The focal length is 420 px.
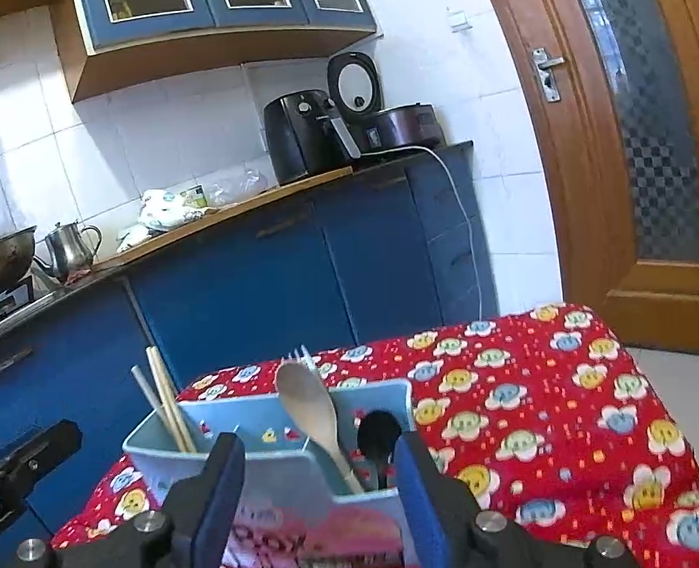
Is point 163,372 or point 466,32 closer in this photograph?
point 163,372

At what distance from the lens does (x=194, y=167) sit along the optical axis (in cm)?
127.5

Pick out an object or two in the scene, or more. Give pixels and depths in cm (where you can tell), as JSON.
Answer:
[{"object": "light blue utensil holder", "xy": [274, 477], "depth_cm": 20.4}, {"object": "black spoon", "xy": [376, 428], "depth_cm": 24.7}, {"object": "fork", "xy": [298, 356]}]

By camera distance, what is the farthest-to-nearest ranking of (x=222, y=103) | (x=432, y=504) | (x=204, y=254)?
(x=222, y=103)
(x=204, y=254)
(x=432, y=504)

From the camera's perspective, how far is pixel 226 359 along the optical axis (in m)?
0.815

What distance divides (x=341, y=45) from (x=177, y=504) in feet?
5.827

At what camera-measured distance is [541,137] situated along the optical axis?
4.024ft

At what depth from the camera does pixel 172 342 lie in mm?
734

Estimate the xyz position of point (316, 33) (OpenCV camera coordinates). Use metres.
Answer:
(-0.098, -0.894, 1.284)

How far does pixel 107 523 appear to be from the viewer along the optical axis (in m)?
0.315

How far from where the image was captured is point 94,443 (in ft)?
2.014

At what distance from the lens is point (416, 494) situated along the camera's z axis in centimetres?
8.9

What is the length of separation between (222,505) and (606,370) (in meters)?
0.377

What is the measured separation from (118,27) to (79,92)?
26.5 centimetres

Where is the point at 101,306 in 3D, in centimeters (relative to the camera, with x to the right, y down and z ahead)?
(-43.2, 2.8, 64.0)

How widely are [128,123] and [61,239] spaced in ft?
1.455

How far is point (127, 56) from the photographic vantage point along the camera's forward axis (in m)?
0.881

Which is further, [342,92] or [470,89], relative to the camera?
[342,92]
